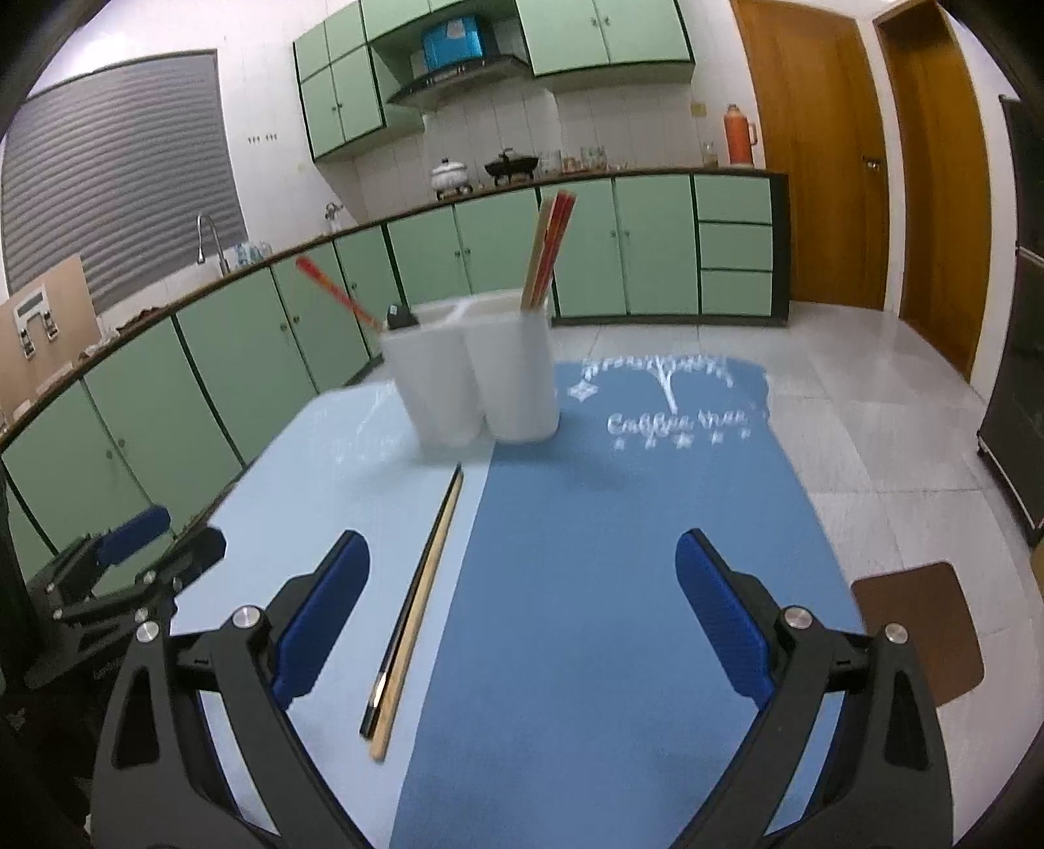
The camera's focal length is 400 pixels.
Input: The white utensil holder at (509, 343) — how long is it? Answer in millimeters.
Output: 141 mm
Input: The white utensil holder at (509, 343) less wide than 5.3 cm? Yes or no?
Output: No
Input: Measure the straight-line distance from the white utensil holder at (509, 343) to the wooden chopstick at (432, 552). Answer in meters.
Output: 0.168 m
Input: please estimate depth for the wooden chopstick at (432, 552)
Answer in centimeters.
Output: 26.5 cm
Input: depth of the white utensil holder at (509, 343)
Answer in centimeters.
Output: 30.9 cm
